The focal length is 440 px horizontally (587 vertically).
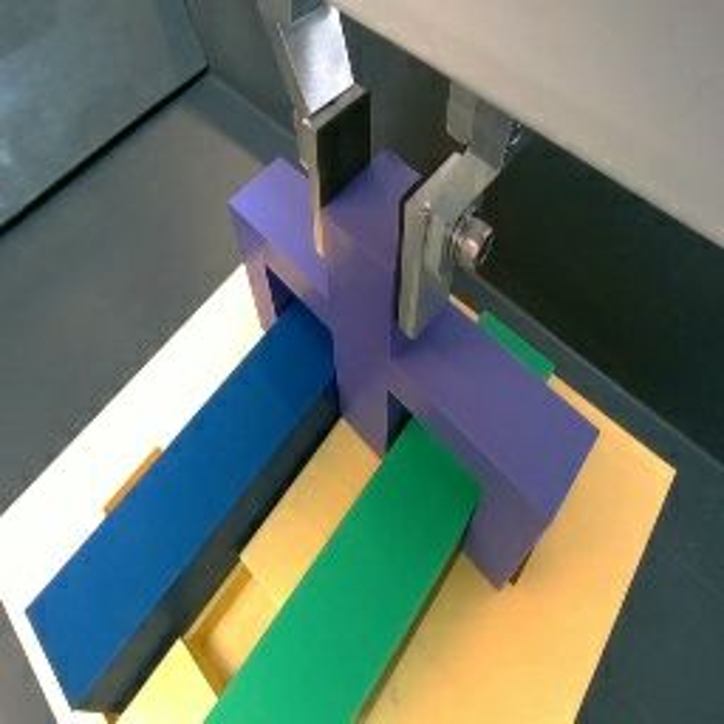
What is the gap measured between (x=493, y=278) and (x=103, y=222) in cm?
31.4

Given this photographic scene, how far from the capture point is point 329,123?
0.135 meters

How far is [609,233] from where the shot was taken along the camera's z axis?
238 millimetres

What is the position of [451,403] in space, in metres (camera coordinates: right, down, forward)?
(0.033, 0.010, 0.148)

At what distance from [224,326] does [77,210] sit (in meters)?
0.222

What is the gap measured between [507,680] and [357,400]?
101 millimetres

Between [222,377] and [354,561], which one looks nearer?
[354,561]

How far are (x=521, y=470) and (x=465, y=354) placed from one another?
0.118ft

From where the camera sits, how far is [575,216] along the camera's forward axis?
9.73 inches

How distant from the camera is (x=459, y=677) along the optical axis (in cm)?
17.0

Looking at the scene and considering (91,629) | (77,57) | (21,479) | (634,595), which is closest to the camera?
(91,629)

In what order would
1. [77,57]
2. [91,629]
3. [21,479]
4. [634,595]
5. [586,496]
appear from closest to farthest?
[91,629] < [586,496] < [634,595] < [21,479] < [77,57]

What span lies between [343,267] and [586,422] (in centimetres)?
9.1

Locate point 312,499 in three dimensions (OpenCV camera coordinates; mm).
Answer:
(-19, 47, 201)

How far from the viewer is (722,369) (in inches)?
9.03

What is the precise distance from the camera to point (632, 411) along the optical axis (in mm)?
268

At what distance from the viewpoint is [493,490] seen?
146 mm

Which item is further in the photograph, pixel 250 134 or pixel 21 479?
pixel 250 134

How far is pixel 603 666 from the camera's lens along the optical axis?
0.706 ft

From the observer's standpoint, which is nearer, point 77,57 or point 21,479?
point 21,479

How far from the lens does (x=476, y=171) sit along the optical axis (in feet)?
0.394

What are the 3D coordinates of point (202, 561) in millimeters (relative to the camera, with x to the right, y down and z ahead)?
(-61, 60, 176)

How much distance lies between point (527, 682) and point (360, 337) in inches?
4.66
